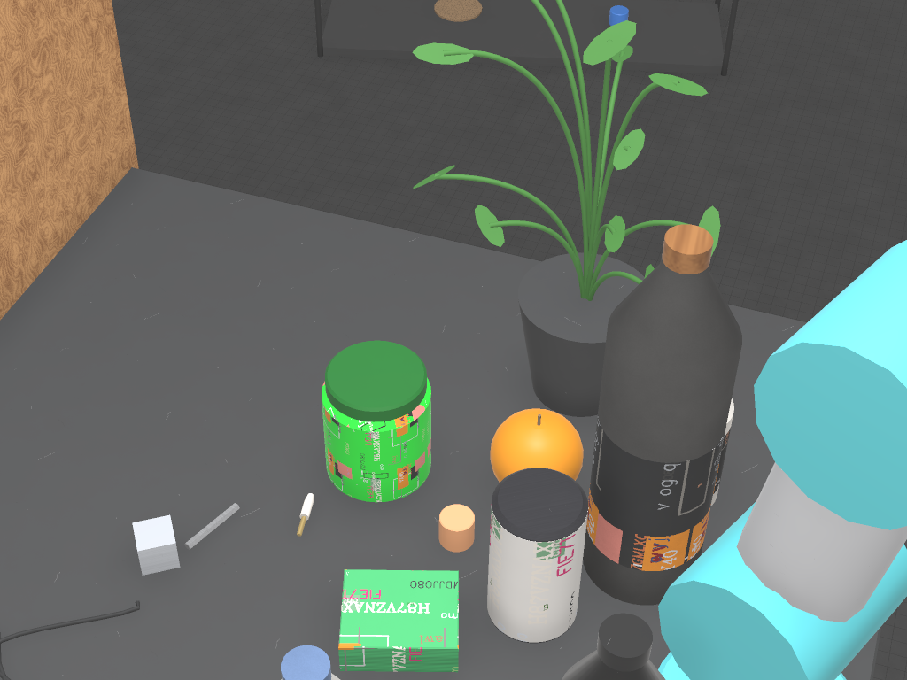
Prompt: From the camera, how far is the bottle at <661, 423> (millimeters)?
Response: 974 mm

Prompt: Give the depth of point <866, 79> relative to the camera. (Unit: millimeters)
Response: 2759 mm

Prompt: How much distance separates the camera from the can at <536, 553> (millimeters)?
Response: 1004 mm

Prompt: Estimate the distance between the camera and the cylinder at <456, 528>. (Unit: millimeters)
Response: 1122 mm

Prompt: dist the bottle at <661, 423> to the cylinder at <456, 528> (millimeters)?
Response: 217 mm

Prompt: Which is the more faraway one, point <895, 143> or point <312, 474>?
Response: point <895, 143>

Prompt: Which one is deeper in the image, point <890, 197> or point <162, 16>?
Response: point <162, 16>

